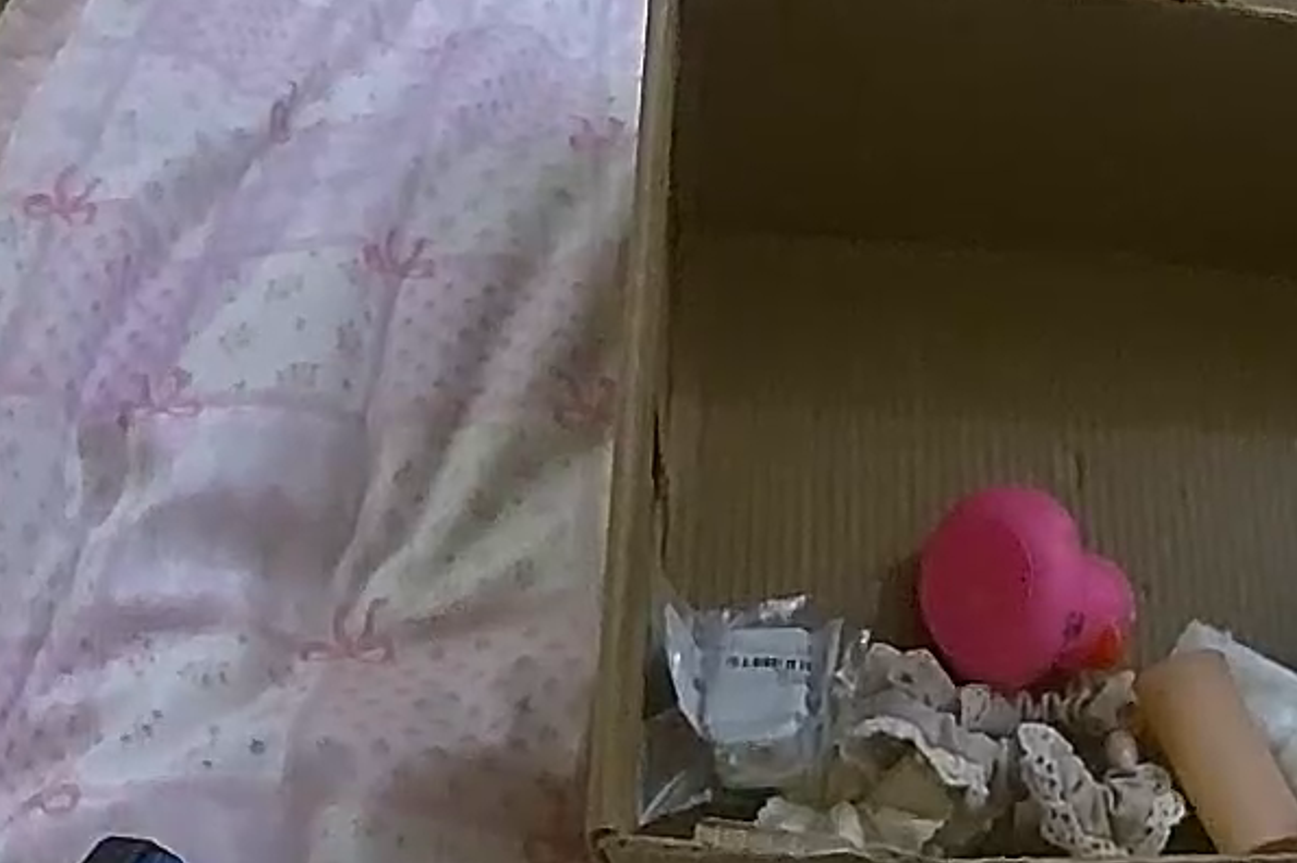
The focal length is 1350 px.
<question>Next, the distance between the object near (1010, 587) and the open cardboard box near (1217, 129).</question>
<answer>13.9 centimetres</answer>
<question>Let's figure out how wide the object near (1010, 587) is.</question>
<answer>5.5 centimetres</answer>
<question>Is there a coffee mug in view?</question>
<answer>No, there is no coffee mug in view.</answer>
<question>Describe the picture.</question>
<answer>An open cardboard box holding a pink rubber-duck-like toy, a lacy scrunched fabric item, a tan cylinder and a clear plastic packet sits beside a pastel patchwork quilt with small pink bows.</answer>
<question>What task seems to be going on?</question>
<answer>Small items seem to be getting put into or taken out of a box.</answer>
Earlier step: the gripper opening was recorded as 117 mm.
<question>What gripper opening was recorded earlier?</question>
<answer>117 mm</answer>
